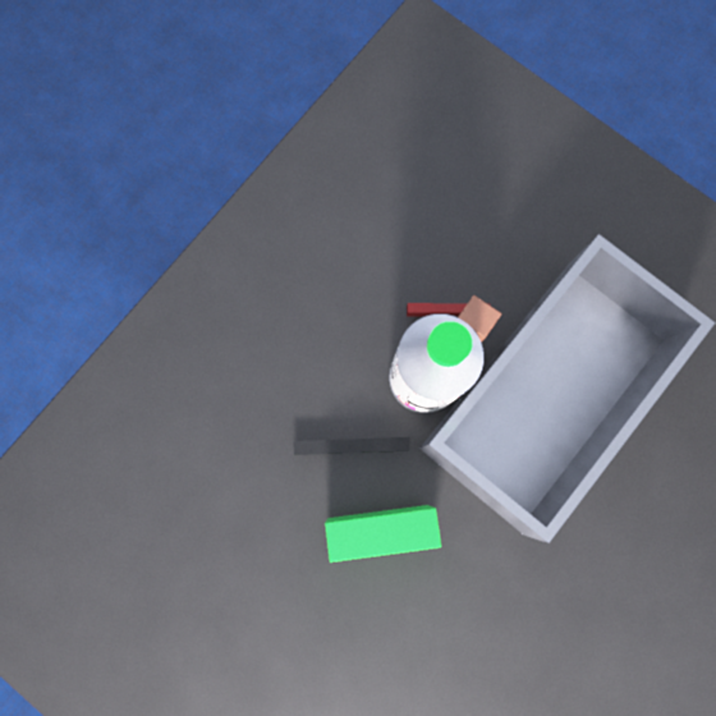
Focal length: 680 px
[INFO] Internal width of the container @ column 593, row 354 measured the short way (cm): 10.3
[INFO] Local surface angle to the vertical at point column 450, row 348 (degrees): 90
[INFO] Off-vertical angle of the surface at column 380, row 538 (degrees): 90
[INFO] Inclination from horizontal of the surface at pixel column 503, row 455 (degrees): 0
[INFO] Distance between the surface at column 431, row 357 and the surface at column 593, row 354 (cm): 22.7
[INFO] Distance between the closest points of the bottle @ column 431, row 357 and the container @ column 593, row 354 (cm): 0.5
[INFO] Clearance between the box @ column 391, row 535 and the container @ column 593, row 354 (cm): 3.5
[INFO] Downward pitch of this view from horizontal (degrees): 80
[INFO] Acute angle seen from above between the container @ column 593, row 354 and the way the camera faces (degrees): 36
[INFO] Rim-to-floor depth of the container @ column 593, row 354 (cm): 6.8
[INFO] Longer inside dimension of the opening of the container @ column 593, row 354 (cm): 21.3
